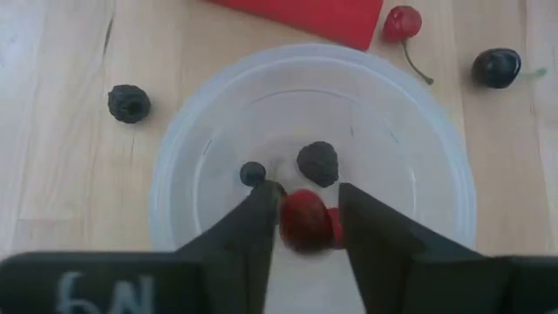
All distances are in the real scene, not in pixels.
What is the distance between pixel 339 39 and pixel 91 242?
0.21 metres

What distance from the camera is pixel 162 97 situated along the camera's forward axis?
188 millimetres

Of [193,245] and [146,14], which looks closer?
[193,245]

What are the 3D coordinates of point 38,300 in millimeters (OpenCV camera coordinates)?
(-31, 18, 37)

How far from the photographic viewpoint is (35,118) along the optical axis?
18.4cm

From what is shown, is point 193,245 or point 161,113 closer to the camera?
point 193,245

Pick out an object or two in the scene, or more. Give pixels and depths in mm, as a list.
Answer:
- dark cherry [497, 67]: 175 mm
- red cherry [304, 221]: 100 mm
- blackberry [129, 103]: 169 mm

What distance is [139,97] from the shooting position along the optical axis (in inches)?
6.68

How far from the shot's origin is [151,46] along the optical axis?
0.19 meters

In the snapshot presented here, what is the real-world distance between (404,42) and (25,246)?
278 mm

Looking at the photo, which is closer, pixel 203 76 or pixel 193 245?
pixel 193 245

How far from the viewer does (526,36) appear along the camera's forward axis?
0.20 metres

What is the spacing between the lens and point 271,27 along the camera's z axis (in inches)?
7.76

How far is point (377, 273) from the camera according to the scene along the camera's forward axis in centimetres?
7.3

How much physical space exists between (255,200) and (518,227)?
185 millimetres

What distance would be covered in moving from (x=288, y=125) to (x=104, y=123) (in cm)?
12.0

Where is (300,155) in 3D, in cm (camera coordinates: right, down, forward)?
(1.3, -0.2, 17.4)

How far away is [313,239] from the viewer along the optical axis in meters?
0.10
